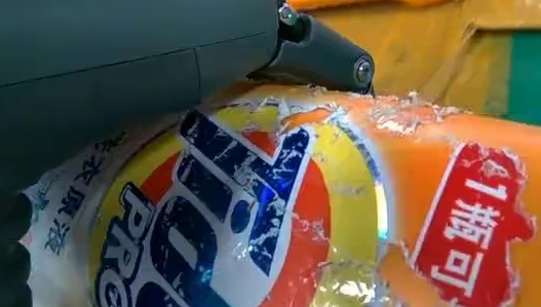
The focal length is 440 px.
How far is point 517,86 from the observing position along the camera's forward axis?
0.733ft

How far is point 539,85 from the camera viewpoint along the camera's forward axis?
0.217 meters

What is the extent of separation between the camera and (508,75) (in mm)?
231

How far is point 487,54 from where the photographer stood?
0.246 m

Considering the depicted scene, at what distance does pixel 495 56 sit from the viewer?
0.794 feet
